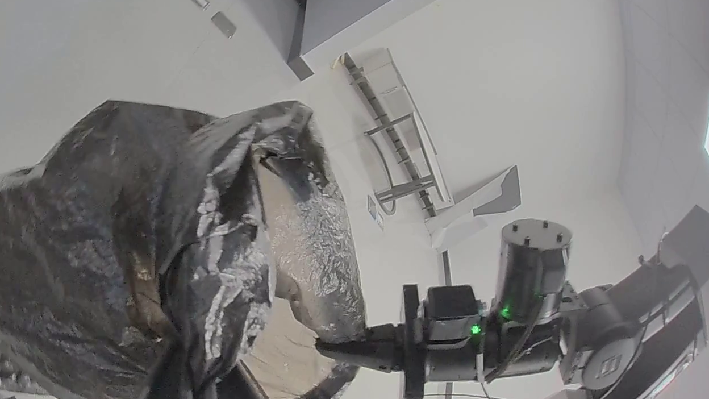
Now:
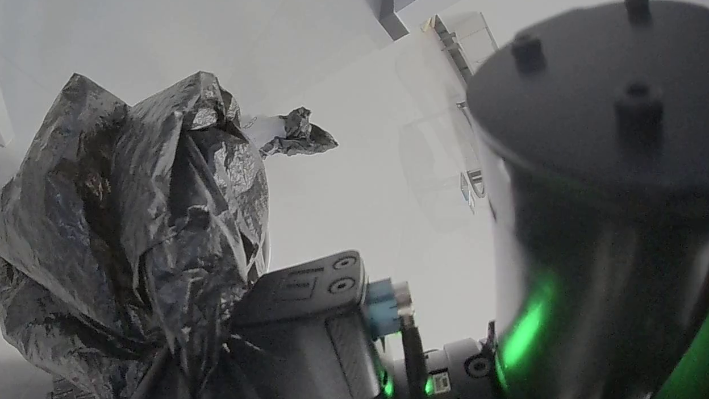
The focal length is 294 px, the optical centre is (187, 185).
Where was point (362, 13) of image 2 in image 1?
[271, 56]
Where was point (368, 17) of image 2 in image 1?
[277, 60]
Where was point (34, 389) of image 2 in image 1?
out of view
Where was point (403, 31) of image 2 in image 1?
[309, 72]
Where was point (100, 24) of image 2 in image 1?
[20, 82]
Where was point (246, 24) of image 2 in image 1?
[156, 76]
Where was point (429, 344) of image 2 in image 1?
hidden
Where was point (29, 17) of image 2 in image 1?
out of view
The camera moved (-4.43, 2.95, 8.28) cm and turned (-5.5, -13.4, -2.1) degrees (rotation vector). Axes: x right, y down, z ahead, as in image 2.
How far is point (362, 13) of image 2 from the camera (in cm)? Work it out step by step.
Match in image 1: (271, 56)
Lens distortion: too large to triangulate
Estimated depth ≈ 112.6 cm
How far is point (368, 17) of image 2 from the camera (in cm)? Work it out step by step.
Match in image 1: (277, 60)
Lens distortion: too large to triangulate
Estimated depth ≈ 115.2 cm
